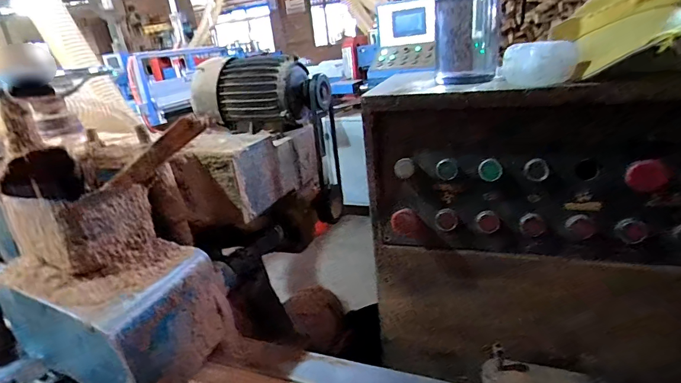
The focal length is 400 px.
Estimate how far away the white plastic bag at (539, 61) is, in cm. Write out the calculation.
Opposite edges: (499, 69), (578, 61)
Physical size: about 9.2 cm
Apparent size = sqrt((578 - 499)^2 + (69 - 61)^2) = 79 px
Distance from the camera = focal length * physical size / apparent size = 400 * 9.2 / 79 = 46.6 cm
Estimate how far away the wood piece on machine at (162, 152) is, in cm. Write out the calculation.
Opposite edges: (119, 189), (200, 117)
Physical size: about 16.1 cm
Apparent size = sqrt((200 - 119)^2 + (189 - 117)^2) = 108 px
Distance from the camera = focal length * physical size / apparent size = 400 * 16.1 / 108 = 59.6 cm
